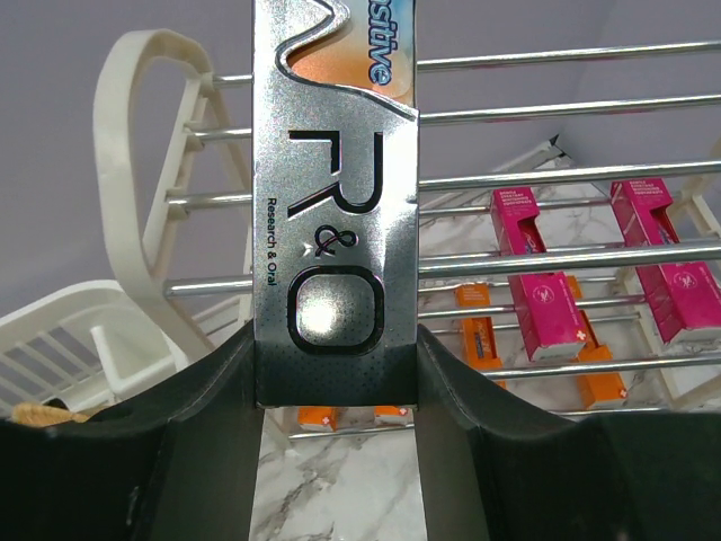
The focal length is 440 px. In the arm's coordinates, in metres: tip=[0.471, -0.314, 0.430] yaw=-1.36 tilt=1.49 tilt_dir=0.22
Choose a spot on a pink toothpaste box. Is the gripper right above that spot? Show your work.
Pink toothpaste box: pixel (682, 290)
Where the gripper would land: (344, 331)
Error right in the picture: about 0.254 m
Error up in the picture: about 0.122 m
Picture right, in the arm's axes = (cos(yaw), sin(yaw)) = (cos(-1.36), sin(-1.36)) = (0.209, -0.978)
Picture up, in the arm's axes = (-sin(yaw), cos(yaw)) = (0.978, 0.209)
Move = error right * picture right + error up * picture up = 0.254 * (0.209, -0.978) + 0.122 * (0.978, 0.209) = (0.172, -0.223) m
Goal = tip + move = (0.471, -0.314) + (0.172, -0.223) = (0.643, -0.537) m
Distance to move = sqrt(0.172^2 + (-0.223)^2) = 0.282 m
Lined up (within 0.02 m)? 0.282 >= 0.02, so no
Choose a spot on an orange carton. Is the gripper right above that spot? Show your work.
Orange carton: pixel (477, 329)
Where the gripper would land: (344, 331)
Error right in the picture: about 0.128 m
Error up in the picture: about 0.178 m
Picture right, in the arm's axes = (cos(yaw), sin(yaw)) = (cos(-1.36), sin(-1.36)) = (0.209, -0.978)
Picture up, in the arm's axes = (-sin(yaw), cos(yaw)) = (0.978, 0.209)
Move = error right * picture right + error up * picture up = 0.128 * (0.209, -0.978) + 0.178 * (0.978, 0.209) = (0.201, -0.088) m
Goal = tip + move = (0.471, -0.314) + (0.201, -0.088) = (0.672, -0.402) m
Distance to move = sqrt(0.201^2 + (-0.088)^2) = 0.219 m
Lined up (within 0.02 m)? 0.219 >= 0.02, so no
